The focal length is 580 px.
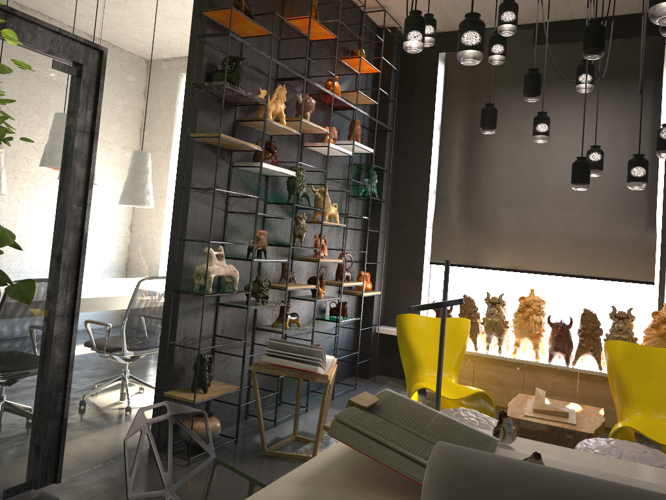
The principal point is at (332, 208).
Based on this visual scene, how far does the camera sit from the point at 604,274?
5587 millimetres

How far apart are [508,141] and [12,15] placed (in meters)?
4.77

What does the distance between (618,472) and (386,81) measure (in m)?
5.24

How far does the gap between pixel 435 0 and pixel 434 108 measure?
1226 mm

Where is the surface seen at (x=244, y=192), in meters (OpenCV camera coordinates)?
(-0.67, -0.12, 4.40)

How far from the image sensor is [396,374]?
6430 millimetres

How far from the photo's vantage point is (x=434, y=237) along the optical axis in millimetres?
6378

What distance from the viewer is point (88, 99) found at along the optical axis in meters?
3.17

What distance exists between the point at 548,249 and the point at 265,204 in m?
3.01

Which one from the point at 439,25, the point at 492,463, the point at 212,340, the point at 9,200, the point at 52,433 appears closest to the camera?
the point at 492,463

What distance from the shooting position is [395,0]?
5823mm

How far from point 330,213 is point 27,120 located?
112 inches

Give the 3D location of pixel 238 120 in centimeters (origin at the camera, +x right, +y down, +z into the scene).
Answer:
(-70, -65, 425)

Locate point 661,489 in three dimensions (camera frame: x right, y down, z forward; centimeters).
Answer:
(90, 77, 158)

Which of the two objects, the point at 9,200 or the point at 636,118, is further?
the point at 636,118

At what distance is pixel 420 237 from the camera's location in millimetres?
6453

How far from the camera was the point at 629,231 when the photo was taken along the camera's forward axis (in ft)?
18.1

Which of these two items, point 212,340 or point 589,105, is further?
point 589,105

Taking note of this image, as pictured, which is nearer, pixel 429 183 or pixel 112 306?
pixel 112 306

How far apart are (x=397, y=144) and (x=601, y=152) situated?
270 centimetres

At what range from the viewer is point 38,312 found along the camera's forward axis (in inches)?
118

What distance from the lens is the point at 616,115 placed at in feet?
18.6

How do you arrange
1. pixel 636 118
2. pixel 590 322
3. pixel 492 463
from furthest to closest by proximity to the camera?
pixel 636 118, pixel 590 322, pixel 492 463
